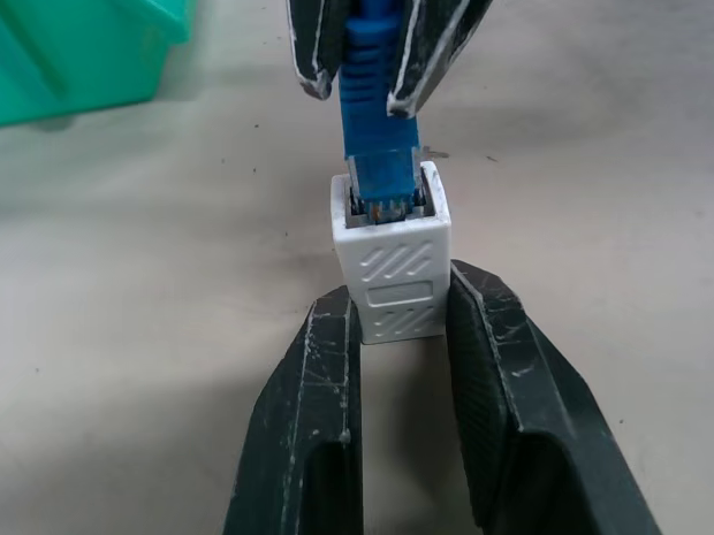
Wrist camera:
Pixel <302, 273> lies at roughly 11 cm from the camera.
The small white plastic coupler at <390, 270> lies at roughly 8 cm from the camera.
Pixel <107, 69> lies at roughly 15 cm from the camera.
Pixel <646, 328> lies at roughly 9 cm from the camera.
